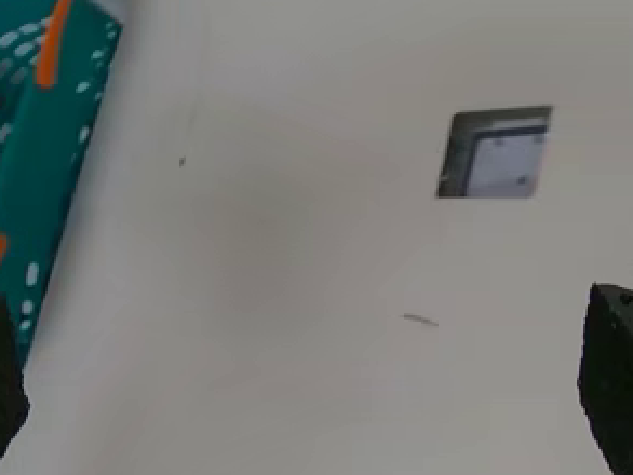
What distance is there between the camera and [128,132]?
27.57 inches

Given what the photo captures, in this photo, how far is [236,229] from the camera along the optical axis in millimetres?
578

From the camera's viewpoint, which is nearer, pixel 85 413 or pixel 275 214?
pixel 275 214

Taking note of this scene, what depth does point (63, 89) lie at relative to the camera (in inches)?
28.30

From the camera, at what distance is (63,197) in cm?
71.7

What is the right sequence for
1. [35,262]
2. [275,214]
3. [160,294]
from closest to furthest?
1. [275,214]
2. [160,294]
3. [35,262]

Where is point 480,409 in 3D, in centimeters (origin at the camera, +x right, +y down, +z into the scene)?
(8.2, 8.6, 41.7)

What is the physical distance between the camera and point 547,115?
0.449 m

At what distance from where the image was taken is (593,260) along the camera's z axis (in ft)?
1.327

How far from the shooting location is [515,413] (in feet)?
1.324

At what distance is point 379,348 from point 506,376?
0.081 m

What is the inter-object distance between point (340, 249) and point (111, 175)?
26.3 centimetres

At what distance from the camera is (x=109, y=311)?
642mm

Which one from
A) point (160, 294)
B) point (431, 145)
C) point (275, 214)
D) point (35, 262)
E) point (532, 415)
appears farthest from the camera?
point (35, 262)

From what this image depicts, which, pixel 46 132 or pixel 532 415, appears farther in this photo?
pixel 46 132

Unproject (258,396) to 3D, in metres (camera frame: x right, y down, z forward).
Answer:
(-0.036, 0.098, 0.517)

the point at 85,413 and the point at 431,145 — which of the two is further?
the point at 85,413

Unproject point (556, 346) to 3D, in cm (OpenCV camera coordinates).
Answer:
(11.6, 5.3, 40.2)

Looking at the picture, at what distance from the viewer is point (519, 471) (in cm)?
39.2

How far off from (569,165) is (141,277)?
1.087 feet

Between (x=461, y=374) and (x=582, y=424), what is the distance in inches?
2.80

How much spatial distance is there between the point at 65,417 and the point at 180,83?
270 mm

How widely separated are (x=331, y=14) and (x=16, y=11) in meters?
0.414
